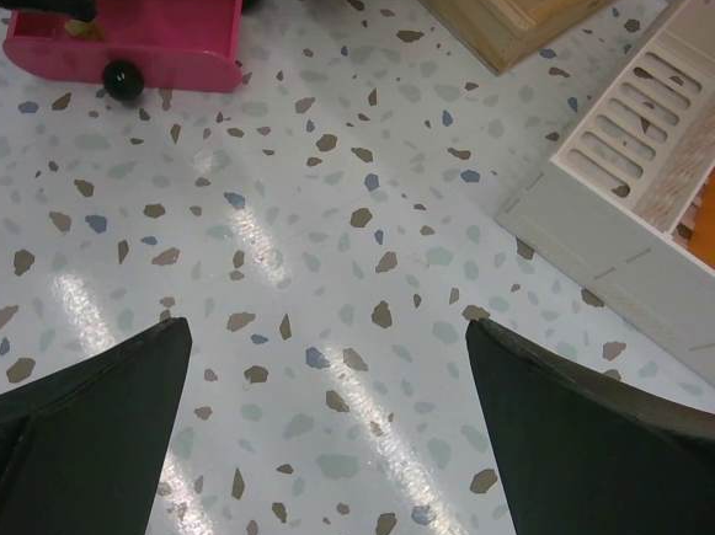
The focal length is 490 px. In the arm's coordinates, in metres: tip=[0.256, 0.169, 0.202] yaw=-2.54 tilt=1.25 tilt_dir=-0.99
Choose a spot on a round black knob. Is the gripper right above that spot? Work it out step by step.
Round black knob: pixel (122, 79)
Where the gripper would land: (310, 402)
Gap right in the image ~ -0.147 m
Gap up in the image ~ 0.228 m
Image right, in the arm's axes = (cos(yaw), sin(yaw)) = (cos(-2.54), sin(-2.54)) = (-0.824, -0.566)
Image up, in the arm's axes = (-sin(yaw), cos(yaw)) = (0.566, -0.824)
Move = gap right * image right + gap up * image up = -0.147 * (-0.824, -0.566) + 0.228 * (0.566, -0.824) = (0.250, -0.105) m
Target = tip + move = (0.256, 0.169) + (0.250, -0.105) = (0.506, 0.064) m
Distance to move = sqrt(0.250**2 + (-0.105)**2) = 0.271 m
Lined up (within 0.02 m)? 0.271 >= 0.02, so no
